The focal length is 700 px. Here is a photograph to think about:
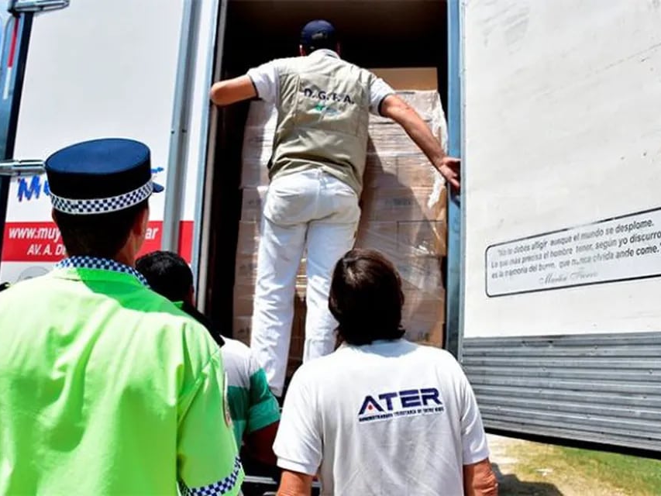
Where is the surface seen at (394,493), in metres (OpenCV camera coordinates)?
(0.16, 0.62, 1.78)

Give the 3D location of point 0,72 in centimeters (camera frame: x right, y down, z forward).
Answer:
(-174, -93, 369)

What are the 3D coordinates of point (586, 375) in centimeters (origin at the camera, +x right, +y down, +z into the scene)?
(86, 43, 235)

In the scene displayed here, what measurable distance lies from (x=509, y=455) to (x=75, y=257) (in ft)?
12.6

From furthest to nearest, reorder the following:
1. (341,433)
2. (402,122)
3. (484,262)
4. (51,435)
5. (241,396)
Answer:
(402,122), (484,262), (241,396), (341,433), (51,435)

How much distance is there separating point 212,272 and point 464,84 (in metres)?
1.64

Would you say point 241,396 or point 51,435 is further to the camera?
point 241,396

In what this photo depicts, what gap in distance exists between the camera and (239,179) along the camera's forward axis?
4063mm

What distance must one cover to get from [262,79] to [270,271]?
0.93 metres

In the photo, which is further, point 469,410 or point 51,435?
point 469,410

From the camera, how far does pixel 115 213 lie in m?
1.29

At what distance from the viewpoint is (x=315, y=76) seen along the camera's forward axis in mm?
3375

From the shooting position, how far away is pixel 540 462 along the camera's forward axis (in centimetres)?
438

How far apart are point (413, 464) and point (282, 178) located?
1.80m

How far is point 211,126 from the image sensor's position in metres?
3.45

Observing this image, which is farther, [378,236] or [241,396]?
[378,236]

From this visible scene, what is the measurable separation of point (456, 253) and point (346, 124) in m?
0.86

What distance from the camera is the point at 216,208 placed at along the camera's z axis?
3856mm

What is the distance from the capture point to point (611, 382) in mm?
2273

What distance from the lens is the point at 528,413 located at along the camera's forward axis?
2522 mm

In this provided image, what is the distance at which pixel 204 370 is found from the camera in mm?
1183

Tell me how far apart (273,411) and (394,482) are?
2.30 ft

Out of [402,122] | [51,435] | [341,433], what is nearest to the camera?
[51,435]
